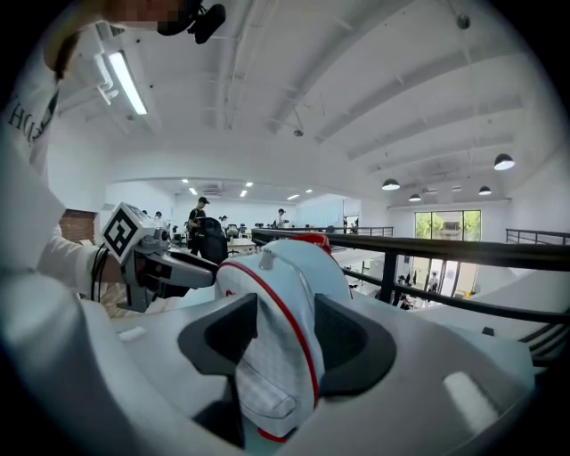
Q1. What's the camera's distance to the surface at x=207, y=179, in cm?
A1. 283.0cm

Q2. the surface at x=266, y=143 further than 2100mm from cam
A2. yes

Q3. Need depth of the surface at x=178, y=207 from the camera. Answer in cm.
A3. 576.7cm

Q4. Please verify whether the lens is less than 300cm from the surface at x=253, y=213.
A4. no

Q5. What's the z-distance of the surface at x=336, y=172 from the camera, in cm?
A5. 445.6cm

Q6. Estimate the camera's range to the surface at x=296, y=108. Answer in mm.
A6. 2498mm

